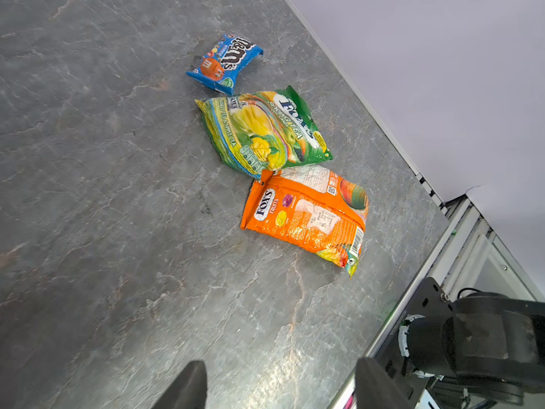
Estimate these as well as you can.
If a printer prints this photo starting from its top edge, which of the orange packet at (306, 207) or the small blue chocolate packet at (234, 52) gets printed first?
the small blue chocolate packet

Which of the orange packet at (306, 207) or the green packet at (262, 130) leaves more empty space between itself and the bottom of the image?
the green packet

